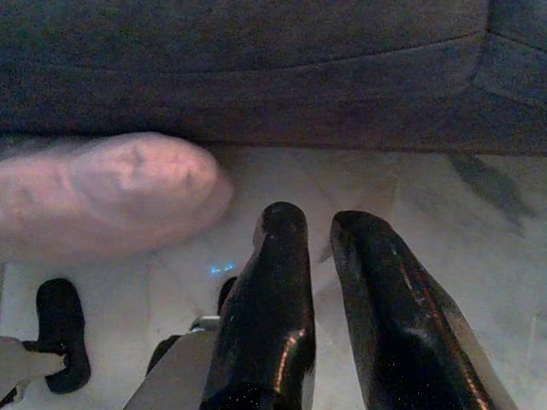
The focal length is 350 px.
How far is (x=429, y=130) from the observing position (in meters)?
0.352

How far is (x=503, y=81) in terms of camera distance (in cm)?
29.0

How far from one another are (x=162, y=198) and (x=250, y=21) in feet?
0.583

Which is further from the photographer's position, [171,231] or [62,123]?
[171,231]

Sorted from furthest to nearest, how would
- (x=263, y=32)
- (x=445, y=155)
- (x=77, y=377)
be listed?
(x=445, y=155), (x=77, y=377), (x=263, y=32)

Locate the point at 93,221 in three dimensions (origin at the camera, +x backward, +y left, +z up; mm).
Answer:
(-334, 177, -20)

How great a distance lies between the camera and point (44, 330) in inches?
22.37

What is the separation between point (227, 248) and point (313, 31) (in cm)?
44.6

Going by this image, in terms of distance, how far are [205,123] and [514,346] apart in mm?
692

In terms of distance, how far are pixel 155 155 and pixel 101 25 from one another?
107mm

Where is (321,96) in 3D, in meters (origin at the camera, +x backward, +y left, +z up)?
(-0.301, -0.041, 0.092)

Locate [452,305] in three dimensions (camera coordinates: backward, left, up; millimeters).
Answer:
(-63, -33, -19)

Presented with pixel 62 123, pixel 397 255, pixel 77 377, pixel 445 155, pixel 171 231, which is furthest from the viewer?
pixel 445 155

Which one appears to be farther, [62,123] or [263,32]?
[62,123]

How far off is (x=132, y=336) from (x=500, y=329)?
0.675 m

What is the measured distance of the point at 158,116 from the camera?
12.26 inches

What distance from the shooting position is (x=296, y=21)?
0.245 metres

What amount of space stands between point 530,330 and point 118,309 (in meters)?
0.760

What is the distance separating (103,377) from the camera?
597 millimetres

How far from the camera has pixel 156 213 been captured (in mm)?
350

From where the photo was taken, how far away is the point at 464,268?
651 mm

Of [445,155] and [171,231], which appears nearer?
[171,231]

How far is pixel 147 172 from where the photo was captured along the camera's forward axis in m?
0.303
